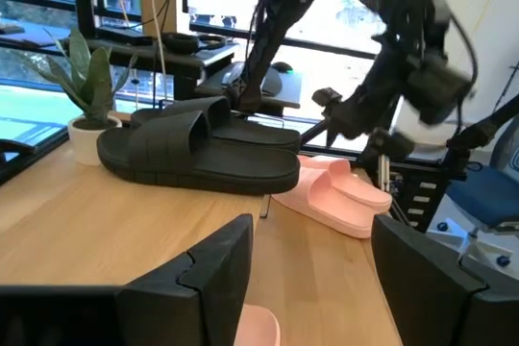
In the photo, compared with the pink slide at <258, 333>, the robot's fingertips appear higher.
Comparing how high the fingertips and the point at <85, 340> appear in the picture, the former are higher.
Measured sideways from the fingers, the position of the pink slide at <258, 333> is 1.7 inches left.
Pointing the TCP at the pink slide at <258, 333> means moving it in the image down.
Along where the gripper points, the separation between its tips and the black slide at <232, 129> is 13.4 inches.
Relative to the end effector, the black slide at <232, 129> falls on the left.
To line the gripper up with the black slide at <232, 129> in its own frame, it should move 3.4 inches left and 1.2 inches down.
